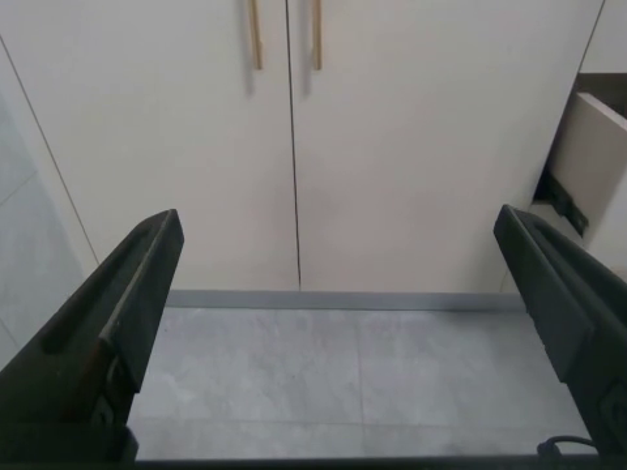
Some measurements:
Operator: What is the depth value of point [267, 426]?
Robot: About 75.0 cm
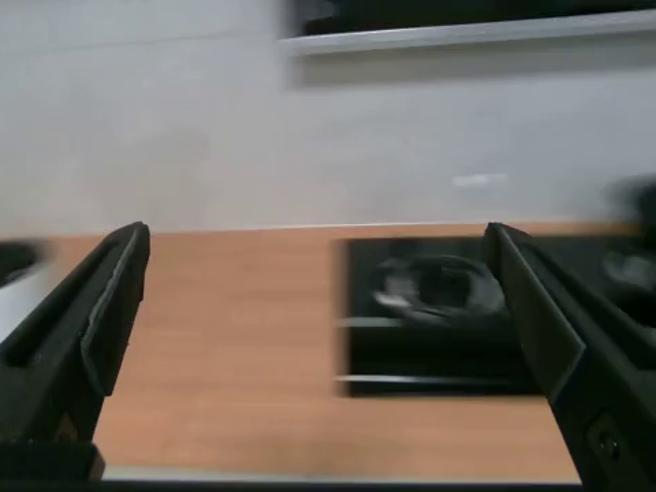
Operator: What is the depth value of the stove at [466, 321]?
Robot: About 64.9 cm
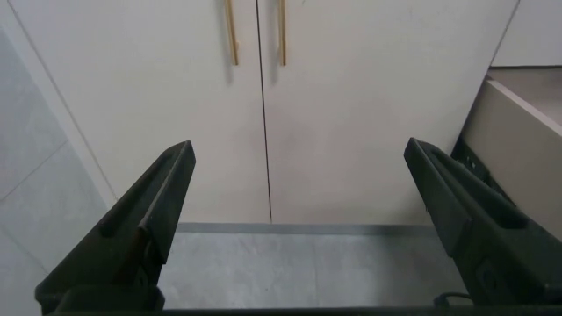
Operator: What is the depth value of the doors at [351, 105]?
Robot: About 54.4 cm
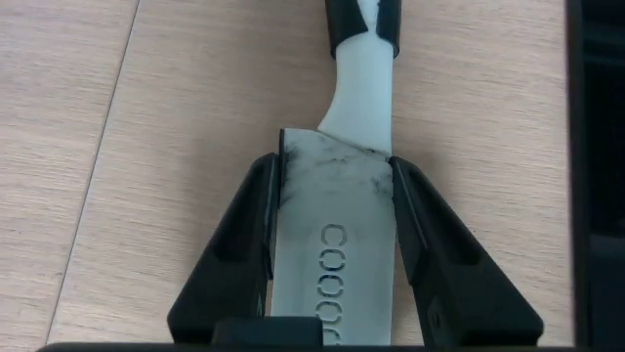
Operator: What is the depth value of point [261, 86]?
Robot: About 14.8 cm
